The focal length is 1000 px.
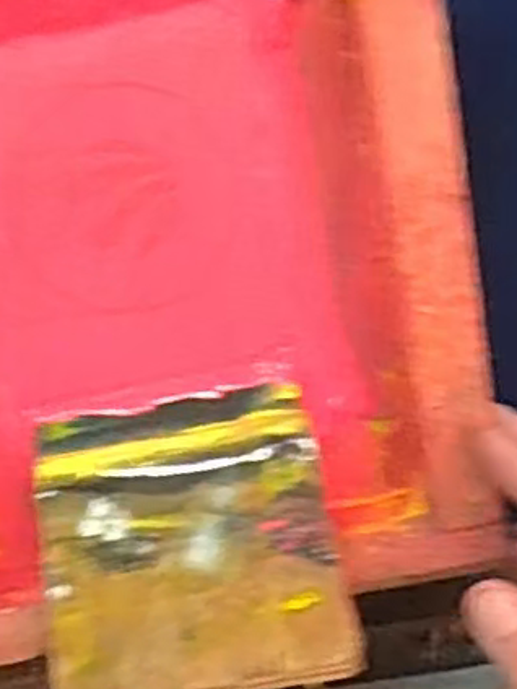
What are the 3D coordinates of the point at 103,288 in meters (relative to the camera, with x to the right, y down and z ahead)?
(-0.060, -0.022, 0.385)

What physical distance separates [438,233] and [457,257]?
0.036ft

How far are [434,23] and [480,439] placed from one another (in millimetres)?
140

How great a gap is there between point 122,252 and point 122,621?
0.450ft

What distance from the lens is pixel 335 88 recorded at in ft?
1.222

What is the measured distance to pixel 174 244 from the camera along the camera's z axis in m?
0.386

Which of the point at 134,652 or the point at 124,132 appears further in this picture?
the point at 124,132

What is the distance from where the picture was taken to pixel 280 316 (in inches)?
15.42

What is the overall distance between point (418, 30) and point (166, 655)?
0.738 feet

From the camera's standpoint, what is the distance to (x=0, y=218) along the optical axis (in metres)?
0.372

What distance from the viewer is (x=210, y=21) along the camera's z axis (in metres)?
0.369

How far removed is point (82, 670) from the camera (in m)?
0.338

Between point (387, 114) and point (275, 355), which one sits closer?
point (387, 114)

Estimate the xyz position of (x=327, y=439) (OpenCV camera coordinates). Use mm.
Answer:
(27, 38, 402)

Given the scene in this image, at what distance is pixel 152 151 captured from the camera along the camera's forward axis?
0.379 m

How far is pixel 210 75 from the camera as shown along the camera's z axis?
37.4 centimetres

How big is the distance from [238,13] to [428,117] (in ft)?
0.279

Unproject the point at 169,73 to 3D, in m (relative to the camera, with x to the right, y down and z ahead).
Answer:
(-0.033, -0.102, 0.373)

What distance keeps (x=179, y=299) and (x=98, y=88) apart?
0.086 metres

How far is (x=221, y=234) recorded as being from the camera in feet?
1.268

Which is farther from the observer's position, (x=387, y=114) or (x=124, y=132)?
(x=124, y=132)
